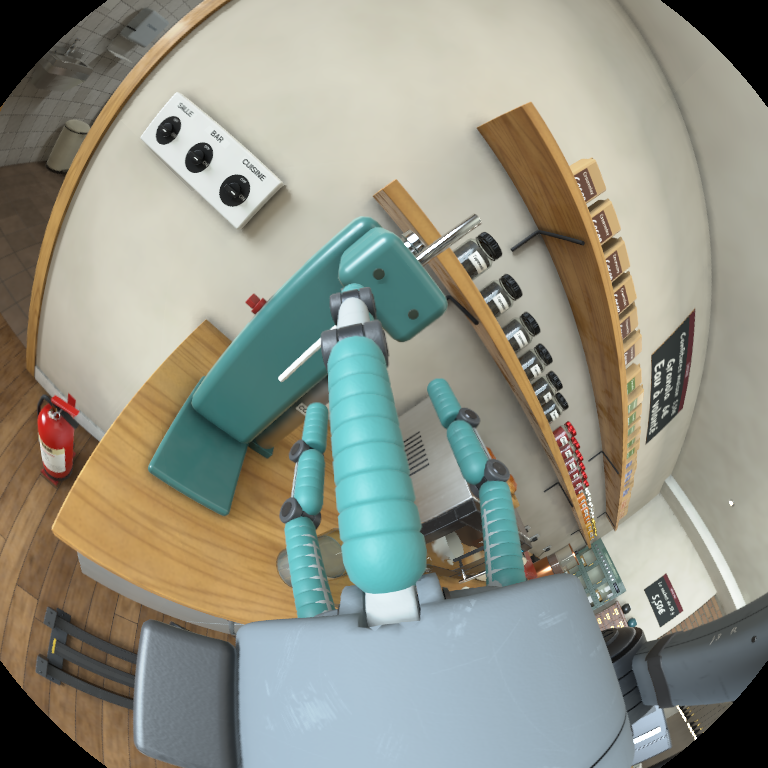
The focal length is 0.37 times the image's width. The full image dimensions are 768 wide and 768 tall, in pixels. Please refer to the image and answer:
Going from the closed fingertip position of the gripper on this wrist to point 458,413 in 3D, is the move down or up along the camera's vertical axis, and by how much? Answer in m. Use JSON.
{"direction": "down", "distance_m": 0.021}

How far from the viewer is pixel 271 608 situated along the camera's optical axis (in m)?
0.326

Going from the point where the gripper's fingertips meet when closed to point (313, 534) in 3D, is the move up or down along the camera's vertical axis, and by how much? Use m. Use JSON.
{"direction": "down", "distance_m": 0.076}

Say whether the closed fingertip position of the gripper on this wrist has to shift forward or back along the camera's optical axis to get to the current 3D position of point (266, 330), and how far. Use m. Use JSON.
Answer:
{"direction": "forward", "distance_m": 0.185}

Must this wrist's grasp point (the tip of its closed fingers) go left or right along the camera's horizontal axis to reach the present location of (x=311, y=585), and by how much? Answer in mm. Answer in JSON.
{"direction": "left", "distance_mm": 21}

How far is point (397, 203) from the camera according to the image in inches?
14.59

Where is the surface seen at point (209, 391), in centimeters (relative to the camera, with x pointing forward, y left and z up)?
(40.3, 28.3, -1.2)

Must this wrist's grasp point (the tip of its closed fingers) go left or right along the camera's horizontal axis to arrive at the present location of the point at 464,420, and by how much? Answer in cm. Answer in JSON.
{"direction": "right", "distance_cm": 5.4}

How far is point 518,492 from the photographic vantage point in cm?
127.1

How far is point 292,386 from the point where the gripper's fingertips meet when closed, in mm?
274

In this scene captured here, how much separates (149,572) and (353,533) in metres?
0.404

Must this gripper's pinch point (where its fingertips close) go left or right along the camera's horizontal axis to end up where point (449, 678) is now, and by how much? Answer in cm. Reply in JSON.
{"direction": "right", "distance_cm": 1.7}

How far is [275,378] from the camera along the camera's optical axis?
405 millimetres

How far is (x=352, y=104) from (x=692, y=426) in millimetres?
2940

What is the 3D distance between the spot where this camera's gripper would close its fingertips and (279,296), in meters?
0.239

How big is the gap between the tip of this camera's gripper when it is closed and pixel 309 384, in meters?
0.266

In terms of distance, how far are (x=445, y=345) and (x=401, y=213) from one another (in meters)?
0.419

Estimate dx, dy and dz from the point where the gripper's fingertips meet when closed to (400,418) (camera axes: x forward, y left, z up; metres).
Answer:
(0.660, -0.056, -0.106)

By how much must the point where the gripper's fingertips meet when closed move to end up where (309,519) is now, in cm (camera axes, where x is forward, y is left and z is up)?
(-4.7, 3.0, -7.2)

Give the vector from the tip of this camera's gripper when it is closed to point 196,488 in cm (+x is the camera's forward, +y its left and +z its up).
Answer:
(17.4, 27.8, -16.3)
